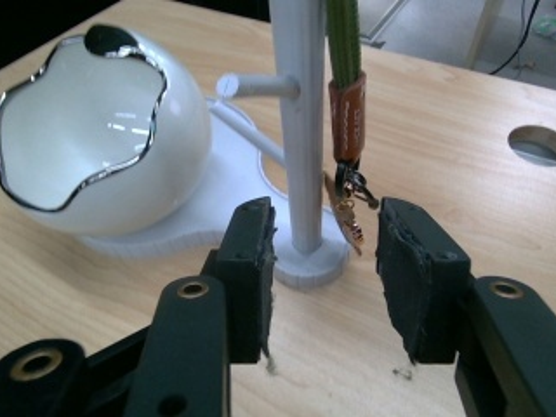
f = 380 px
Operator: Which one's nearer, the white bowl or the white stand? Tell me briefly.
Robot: I'd say the white stand.
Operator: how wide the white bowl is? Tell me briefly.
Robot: About 12.1 cm.
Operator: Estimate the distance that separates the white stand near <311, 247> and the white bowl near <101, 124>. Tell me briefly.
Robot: Around 18.0 cm, point to point.
